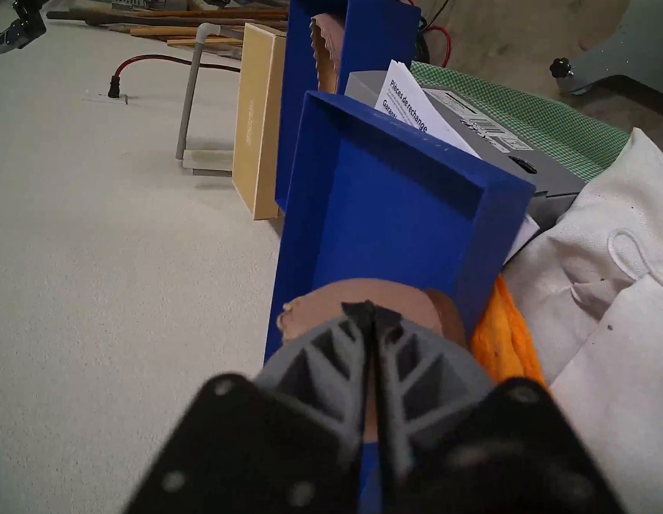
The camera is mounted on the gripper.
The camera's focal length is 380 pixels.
Q: Depth estimate for pixel x=291, y=125, please. Reply in plain English.
A: 52.5cm, roughly.
Q: How far away does the orange cloth seen at x=507, y=340 sit from the point where this was shot? Reply in plain English.
A: 17.6cm or so.
Q: how much farther is pixel x=197, y=102 compared to pixel x=567, y=304
Reply in plain English.
A: 87.8cm.
Q: What's the z-distance of pixel x=358, y=98 from the camera? Reply in plain English.
A: It's about 28.3cm away.
Q: Can you measure the orange cloth seen at x=507, y=340 to pixel x=546, y=206? Reply in plain English.
A: About 8.7cm apart.
Q: Pixel x=546, y=206: less than 32cm from camera? Reply YES or NO.
A: YES.
